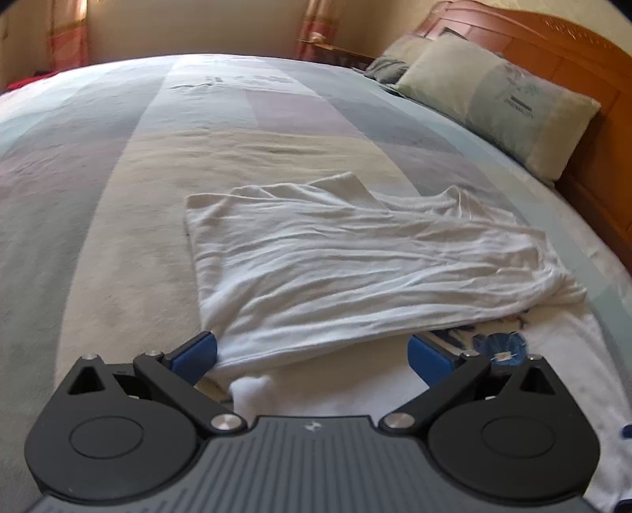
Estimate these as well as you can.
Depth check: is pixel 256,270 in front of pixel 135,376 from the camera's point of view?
Nope.

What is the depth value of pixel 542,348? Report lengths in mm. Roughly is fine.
209 millimeters.

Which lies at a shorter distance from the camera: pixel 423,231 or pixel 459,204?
Pixel 423,231.

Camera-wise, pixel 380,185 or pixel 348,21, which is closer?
Pixel 380,185.

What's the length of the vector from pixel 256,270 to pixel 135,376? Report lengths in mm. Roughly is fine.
119 millimeters.

